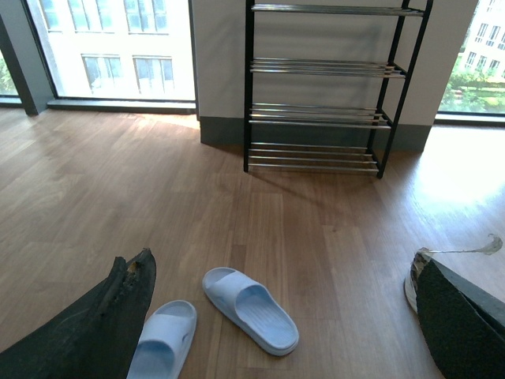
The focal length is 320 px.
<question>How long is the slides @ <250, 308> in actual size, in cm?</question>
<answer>24.4 centimetres</answer>
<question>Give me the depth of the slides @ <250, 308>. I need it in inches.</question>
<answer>25.1 inches</answer>
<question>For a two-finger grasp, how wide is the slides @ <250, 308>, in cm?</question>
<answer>9.1 centimetres</answer>
